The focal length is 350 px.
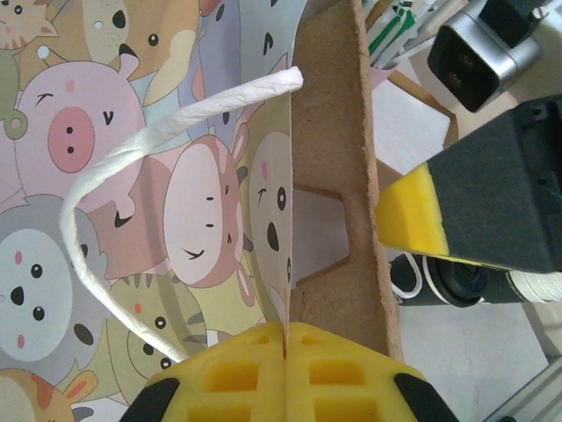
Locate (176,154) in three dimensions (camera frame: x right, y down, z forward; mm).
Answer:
(-46, -25, 152)

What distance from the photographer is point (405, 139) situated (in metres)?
0.58

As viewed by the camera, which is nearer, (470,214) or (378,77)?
(470,214)

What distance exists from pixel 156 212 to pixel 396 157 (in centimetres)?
47.4

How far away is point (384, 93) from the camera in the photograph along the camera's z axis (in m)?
0.59

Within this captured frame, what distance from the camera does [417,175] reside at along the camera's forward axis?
0.424 feet

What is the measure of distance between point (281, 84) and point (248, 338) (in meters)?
0.06

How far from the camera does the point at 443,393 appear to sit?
466 mm

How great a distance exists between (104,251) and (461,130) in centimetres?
72.2

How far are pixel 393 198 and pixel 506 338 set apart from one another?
0.58 metres

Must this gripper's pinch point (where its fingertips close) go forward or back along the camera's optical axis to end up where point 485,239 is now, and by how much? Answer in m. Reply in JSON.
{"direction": "forward", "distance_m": 0.028}

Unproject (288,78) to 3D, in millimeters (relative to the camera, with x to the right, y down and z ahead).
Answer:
(2, -33, 86)

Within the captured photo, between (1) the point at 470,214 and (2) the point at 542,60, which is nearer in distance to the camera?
(1) the point at 470,214

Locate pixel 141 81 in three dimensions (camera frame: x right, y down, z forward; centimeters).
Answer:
(-6.8, -6.3, 16.7)

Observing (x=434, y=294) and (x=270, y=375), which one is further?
(x=434, y=294)

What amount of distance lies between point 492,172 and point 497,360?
1.815 feet

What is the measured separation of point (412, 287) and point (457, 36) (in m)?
0.32

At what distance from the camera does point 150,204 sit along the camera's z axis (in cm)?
15.3

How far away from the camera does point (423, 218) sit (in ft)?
0.42

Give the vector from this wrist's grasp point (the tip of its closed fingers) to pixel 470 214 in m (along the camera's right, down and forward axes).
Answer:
(0.066, -0.033, 0.030)

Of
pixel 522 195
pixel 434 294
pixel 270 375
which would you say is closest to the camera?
pixel 270 375

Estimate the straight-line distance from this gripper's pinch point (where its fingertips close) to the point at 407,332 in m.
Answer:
0.44

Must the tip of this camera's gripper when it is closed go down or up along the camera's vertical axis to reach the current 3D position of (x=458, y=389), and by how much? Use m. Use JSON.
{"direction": "down", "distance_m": 0.216}

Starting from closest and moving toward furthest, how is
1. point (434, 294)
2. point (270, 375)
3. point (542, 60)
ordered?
point (270, 375)
point (542, 60)
point (434, 294)

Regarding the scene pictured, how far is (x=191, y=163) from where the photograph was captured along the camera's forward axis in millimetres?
151

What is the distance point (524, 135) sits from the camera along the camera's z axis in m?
0.13

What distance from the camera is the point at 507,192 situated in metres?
0.12
